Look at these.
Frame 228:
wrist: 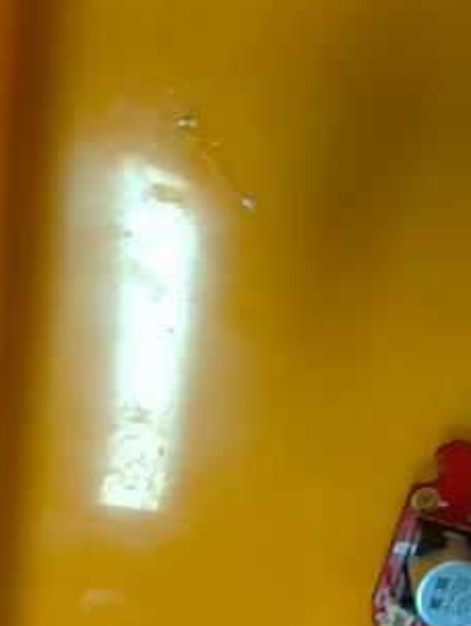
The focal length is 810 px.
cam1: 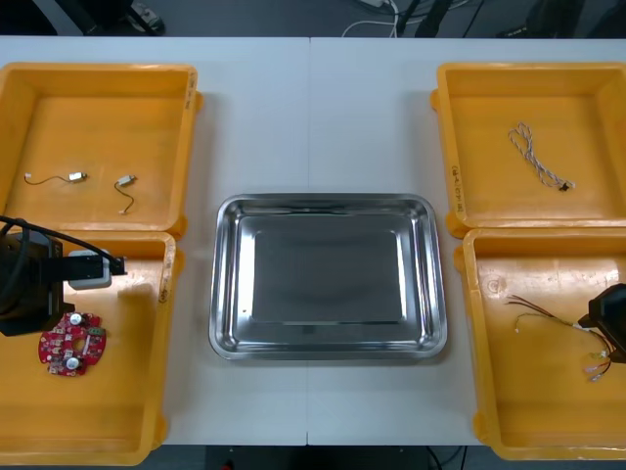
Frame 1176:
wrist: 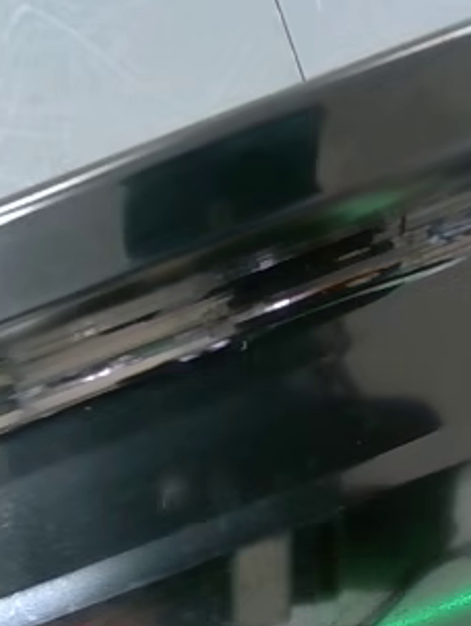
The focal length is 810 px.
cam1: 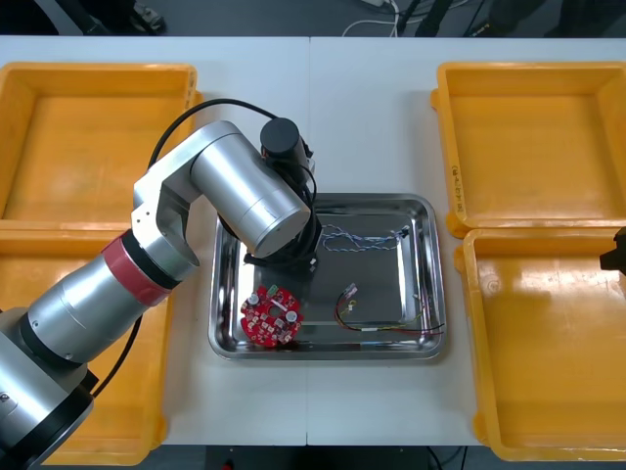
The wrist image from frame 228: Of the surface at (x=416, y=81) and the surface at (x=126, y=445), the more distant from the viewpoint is the surface at (x=126, y=445).
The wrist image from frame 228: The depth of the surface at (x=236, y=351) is 174 millimeters.
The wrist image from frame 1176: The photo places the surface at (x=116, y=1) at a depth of 109 millimeters.
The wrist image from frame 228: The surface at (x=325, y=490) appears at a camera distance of 182 millimeters.
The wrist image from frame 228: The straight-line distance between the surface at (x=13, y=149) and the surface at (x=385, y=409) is 94 millimeters.
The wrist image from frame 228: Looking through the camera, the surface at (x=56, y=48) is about 159 millimeters away.
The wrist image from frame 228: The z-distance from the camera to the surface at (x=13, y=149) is 165 millimeters.
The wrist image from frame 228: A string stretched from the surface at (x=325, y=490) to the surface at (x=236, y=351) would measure 38 millimeters.
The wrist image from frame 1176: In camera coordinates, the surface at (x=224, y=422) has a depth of 118 millimeters.
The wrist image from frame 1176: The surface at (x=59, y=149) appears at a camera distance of 112 millimeters.
